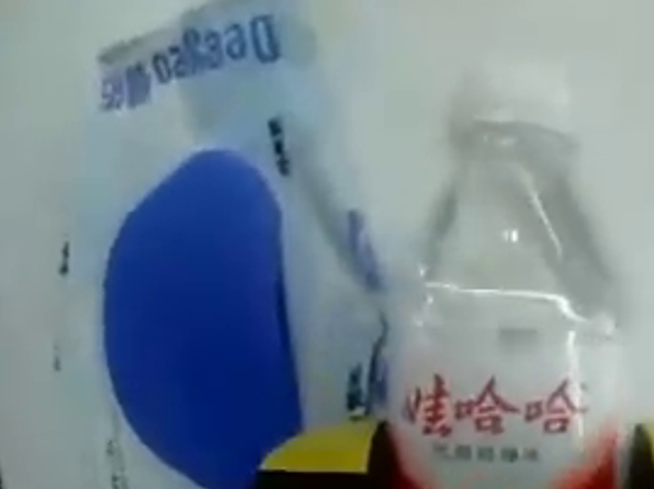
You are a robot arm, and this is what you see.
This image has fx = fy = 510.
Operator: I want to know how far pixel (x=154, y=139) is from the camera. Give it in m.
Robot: 0.183m
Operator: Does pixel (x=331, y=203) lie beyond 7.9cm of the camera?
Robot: yes
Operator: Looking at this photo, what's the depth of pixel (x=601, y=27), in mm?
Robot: 139mm
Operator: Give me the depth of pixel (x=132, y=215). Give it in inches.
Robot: 7.1in
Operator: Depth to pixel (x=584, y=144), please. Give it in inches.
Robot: 5.3in
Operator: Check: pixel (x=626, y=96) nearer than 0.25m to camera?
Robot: yes
